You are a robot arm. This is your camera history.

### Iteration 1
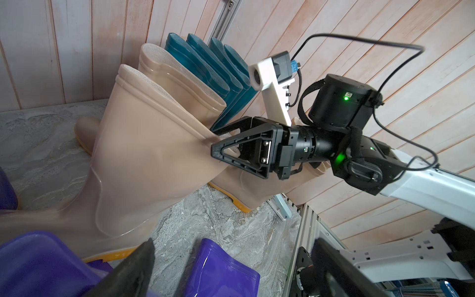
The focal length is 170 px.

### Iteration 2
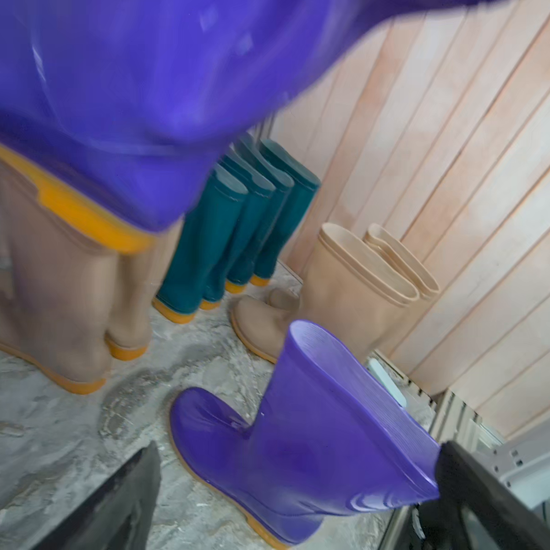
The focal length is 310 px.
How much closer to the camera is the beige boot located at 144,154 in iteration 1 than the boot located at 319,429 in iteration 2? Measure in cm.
7.9
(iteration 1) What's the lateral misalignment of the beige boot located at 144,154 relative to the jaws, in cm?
left by 10.5
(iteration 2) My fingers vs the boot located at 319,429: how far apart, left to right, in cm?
right by 1.9
